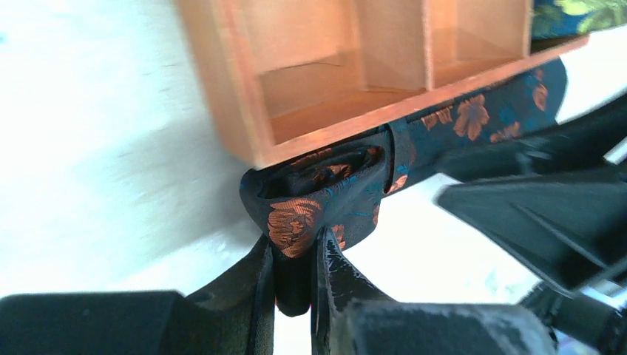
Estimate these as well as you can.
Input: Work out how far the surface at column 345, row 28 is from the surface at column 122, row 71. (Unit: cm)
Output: 10.7 centimetres.
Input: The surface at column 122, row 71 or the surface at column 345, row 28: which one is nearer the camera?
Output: The surface at column 122, row 71.
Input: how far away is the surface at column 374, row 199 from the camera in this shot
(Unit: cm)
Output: 17.2 centimetres.
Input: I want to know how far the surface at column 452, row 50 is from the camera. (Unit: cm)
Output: 21.5 centimetres.
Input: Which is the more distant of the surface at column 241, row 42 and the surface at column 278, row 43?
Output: The surface at column 278, row 43.
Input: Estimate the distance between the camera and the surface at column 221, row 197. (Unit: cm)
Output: 15.5 centimetres.
